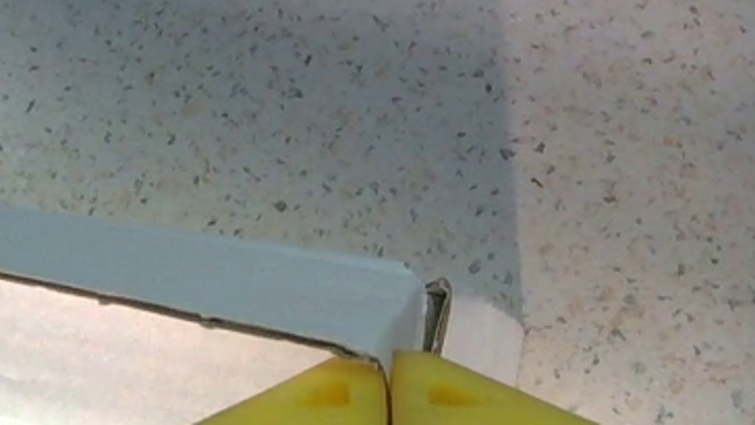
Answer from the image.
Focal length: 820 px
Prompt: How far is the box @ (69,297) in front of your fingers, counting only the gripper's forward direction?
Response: About 1.6 cm

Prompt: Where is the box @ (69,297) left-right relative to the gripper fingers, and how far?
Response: Left 4.3 cm

